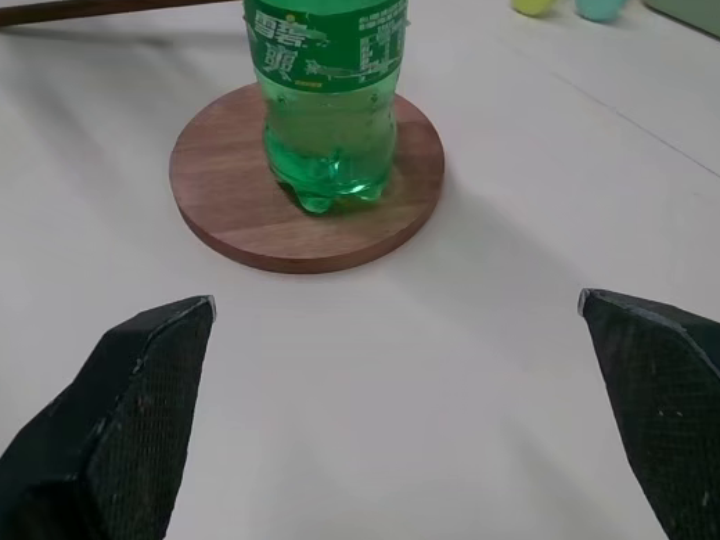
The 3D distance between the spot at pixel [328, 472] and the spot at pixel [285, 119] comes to 137 mm.
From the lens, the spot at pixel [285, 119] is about 221 mm away.
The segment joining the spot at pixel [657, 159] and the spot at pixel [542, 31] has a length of 139 mm.
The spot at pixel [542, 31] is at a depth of 383 mm.
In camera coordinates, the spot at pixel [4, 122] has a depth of 304 mm.
